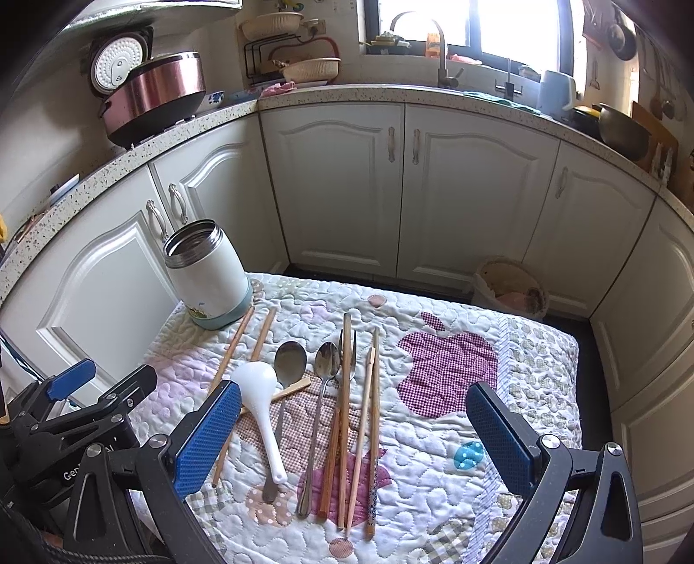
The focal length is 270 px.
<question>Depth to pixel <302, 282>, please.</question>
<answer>approximately 39.5 centimeters</answer>
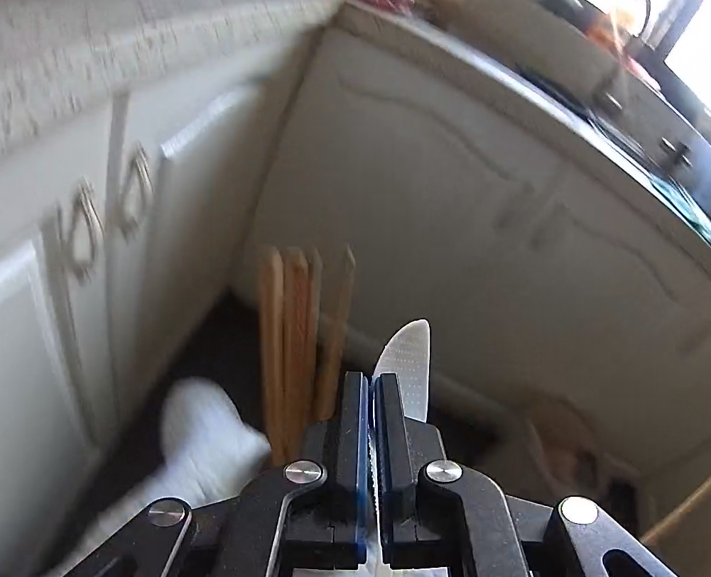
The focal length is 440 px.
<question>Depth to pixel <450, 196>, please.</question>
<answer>approximately 73.4 centimeters</answer>
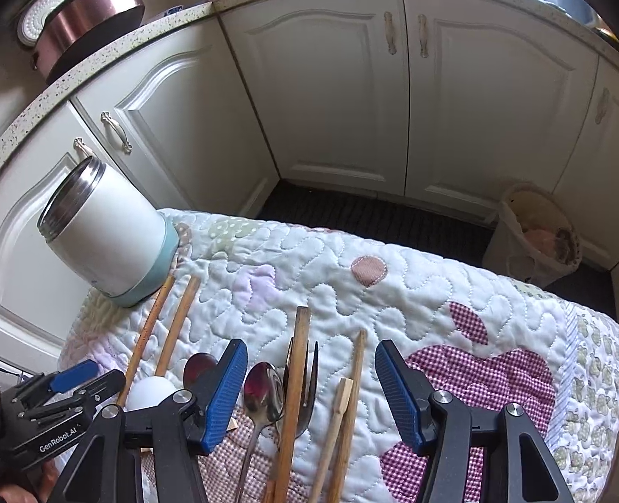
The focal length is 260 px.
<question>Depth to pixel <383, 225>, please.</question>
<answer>approximately 82.9 centimeters</answer>
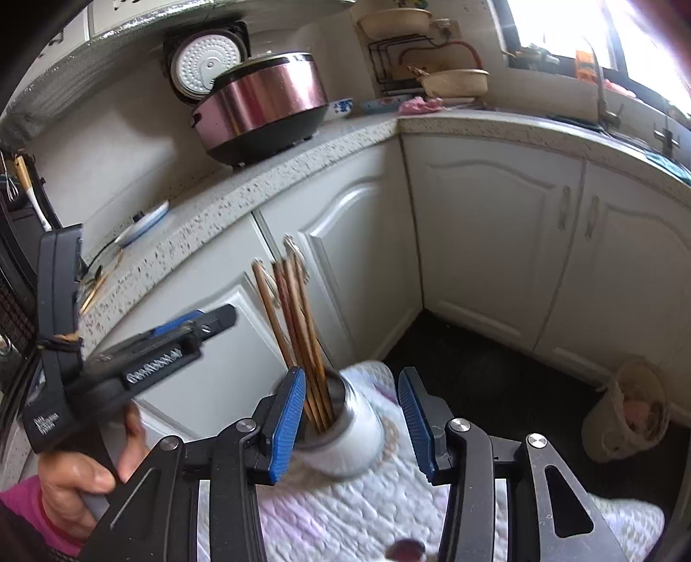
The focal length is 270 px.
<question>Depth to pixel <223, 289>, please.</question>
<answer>approximately 39.8 centimeters</answer>
